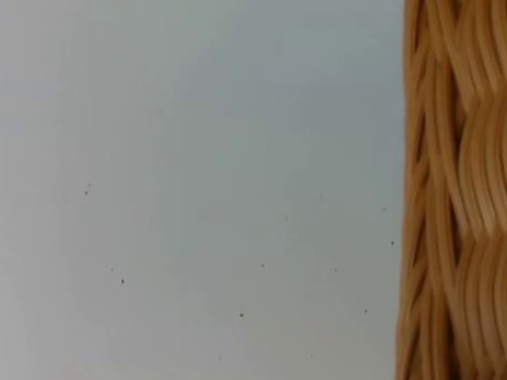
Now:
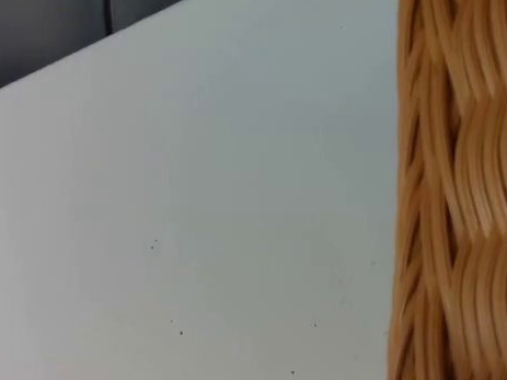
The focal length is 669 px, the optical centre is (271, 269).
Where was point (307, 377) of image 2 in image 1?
[258, 318]
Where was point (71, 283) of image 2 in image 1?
[5, 231]
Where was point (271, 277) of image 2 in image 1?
[217, 218]
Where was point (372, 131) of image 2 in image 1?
[319, 61]
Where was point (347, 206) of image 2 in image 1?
[295, 141]
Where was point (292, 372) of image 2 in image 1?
[244, 315]
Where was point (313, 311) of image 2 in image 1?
[263, 251]
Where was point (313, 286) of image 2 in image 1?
[262, 225]
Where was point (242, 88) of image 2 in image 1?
[179, 17]
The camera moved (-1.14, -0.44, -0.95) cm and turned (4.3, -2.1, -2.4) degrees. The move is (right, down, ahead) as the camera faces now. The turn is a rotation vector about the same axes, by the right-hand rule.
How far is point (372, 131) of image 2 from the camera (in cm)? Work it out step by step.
In image 1: (319, 61)
Lens distortion: small
Corrected for the turn = (319, 61) rotated by (-4.3, 2.1, 2.4) degrees = (350, 117)
Disparity in x = 350 - 372 = -22 px
Pixels from centre = 350 - 271 = 79 px
Depth = (focal length * move right - pixels from centre * move ahead) / disparity = (669 * (-1.14) - 79 * (-0.95)) / (-22) = (-762.66 - (-75.05)) / (-22) = -687.61 / (-22) = 31.3 cm
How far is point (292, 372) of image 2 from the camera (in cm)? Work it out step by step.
In image 1: (244, 315)
Lens distortion: small
Corrected for the turn = (244, 315) rotated by (-4.3, 2.1, 2.4) degrees = (265, 365)
Disparity in x = 265 - 292 = -27 px
Pixels from centre = 265 - 271 = -6 px
Depth = (focal length * move right - pixels from centre * move ahead) / disparity = (669 * (-1.14) - (-6) * (-0.95)) / (-27) = (-762.66 - 5.7) / (-27) = -768.36 / (-27) = 28.5 cm
